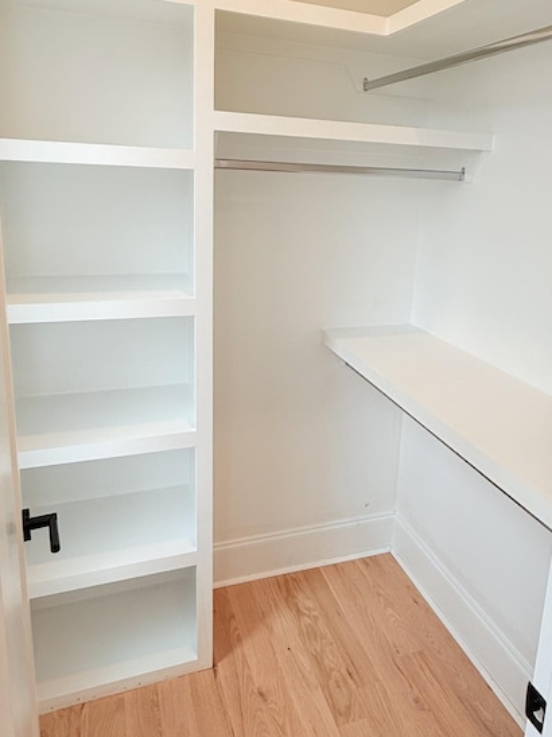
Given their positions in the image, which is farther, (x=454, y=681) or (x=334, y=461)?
(x=334, y=461)

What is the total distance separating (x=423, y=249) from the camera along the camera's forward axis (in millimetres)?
2038

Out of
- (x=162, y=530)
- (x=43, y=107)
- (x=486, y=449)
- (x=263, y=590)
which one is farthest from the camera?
(x=263, y=590)

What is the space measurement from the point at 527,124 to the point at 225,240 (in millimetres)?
995

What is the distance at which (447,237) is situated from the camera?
6.21 ft

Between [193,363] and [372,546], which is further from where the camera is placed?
[372,546]

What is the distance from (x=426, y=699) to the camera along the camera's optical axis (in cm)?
182

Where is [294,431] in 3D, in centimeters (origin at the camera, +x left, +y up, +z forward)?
(-8, -23, 219)

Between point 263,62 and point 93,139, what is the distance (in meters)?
0.58

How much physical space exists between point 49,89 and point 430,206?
4.22 ft

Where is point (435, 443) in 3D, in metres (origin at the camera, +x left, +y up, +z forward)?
(-0.60, -0.27, 2.09)

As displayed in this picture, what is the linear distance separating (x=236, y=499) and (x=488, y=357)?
1064 millimetres

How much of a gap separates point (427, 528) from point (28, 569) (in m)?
1.36

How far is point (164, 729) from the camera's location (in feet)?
5.81

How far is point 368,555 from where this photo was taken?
246 cm

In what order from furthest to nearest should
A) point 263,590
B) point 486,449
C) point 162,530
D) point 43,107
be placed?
point 263,590, point 162,530, point 43,107, point 486,449

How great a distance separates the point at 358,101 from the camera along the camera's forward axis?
71.6 inches

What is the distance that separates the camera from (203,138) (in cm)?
138

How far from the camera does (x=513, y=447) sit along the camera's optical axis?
1.25 m

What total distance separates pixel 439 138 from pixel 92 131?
1.02m

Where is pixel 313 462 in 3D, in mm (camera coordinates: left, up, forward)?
(-152, -358, 2265)

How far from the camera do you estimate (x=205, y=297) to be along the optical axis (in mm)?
1527

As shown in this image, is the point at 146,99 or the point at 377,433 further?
the point at 377,433
